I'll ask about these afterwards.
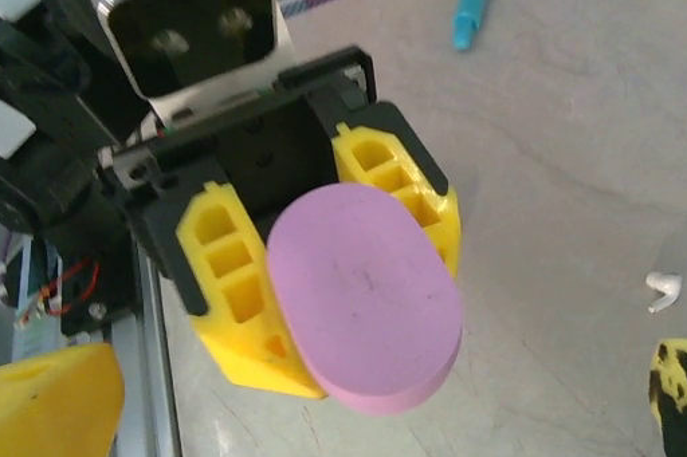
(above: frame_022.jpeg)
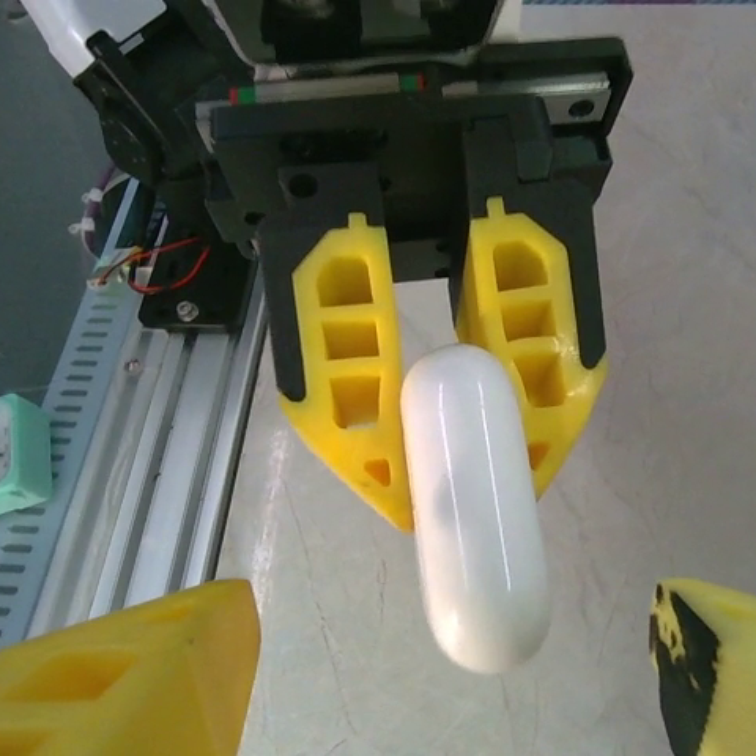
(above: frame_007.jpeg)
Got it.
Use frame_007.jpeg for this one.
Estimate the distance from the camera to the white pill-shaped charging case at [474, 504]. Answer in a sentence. The camera is 0.103 m from the white pill-shaped charging case at [474, 504].
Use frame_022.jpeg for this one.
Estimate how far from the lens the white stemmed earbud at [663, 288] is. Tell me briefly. Depth: 0.373 m.
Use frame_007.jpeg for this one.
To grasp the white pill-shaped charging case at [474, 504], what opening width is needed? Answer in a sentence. It measures about 0.021 m.
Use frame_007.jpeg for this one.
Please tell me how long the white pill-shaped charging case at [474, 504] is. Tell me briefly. Maybe 0.058 m.
